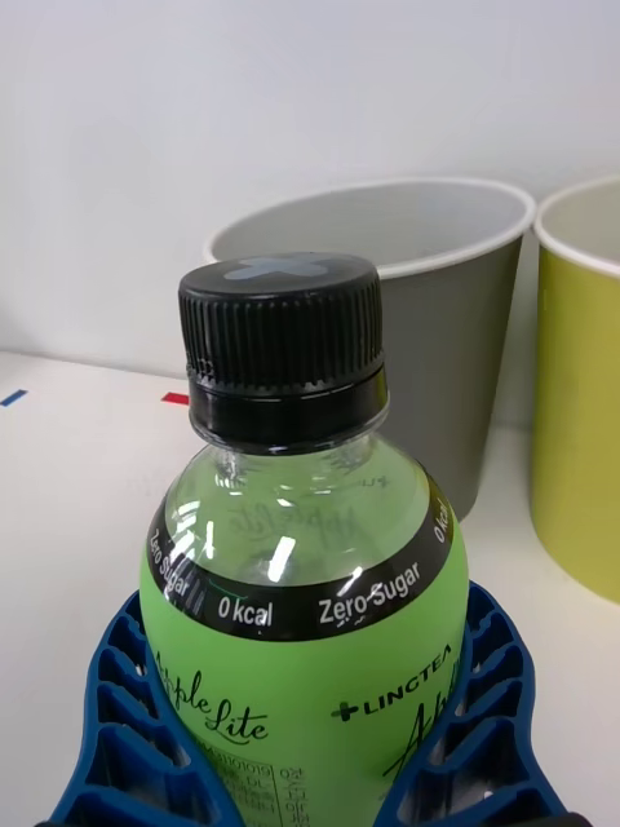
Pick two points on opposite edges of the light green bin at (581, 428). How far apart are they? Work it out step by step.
Real size ≈ 26.3 cm
Opposite edges: (575, 186), (575, 578)
Size in the image = 578 - 186 = 392 px
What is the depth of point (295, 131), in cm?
41.8
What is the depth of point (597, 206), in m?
0.330
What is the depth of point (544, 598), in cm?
34.7
